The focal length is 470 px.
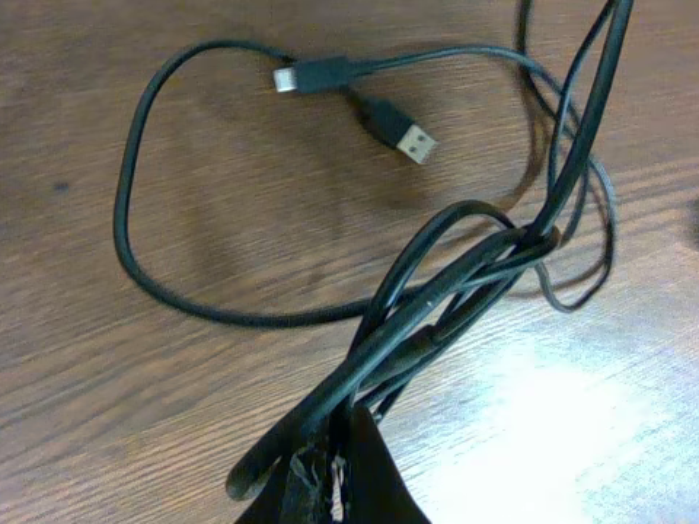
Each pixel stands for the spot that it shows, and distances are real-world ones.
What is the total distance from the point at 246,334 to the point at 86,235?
0.214 ft

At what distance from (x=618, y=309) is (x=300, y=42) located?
210mm

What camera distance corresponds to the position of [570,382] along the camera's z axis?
238mm

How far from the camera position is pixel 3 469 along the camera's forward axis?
5.80 inches

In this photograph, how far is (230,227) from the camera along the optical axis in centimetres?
17.8

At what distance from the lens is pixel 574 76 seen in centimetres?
24.6

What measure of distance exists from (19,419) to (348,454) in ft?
0.436

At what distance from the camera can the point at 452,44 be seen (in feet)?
0.730

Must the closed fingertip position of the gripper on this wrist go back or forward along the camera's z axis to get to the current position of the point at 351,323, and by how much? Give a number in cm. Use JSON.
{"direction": "forward", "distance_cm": 10.0}

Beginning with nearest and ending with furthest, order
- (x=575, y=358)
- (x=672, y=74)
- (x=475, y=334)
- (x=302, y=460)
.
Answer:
(x=302, y=460), (x=475, y=334), (x=575, y=358), (x=672, y=74)

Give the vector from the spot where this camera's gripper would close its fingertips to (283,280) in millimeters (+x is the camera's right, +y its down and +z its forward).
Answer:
(-25, -27, 90)

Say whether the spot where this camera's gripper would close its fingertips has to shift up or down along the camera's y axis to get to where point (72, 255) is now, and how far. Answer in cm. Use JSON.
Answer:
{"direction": "up", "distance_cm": 3.6}

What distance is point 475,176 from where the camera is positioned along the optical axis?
0.223m

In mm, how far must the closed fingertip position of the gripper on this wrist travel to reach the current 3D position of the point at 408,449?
119

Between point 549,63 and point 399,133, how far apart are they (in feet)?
0.340

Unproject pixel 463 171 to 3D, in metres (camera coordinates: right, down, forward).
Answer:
(0.053, -0.042, 0.220)

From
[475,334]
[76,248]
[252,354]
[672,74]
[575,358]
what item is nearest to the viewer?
[76,248]

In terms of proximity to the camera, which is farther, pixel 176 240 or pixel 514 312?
pixel 514 312

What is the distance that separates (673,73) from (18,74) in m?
0.335

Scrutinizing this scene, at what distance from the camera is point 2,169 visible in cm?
15.2

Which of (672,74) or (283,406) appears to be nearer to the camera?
(283,406)

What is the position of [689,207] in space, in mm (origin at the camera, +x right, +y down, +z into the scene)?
(204, -33, 281)

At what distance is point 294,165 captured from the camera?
189 mm

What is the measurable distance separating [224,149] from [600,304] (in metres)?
0.204

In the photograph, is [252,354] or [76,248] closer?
[76,248]

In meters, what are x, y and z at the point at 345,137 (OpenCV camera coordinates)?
(-0.002, -0.052, 0.199)

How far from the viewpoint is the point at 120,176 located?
16.5 cm
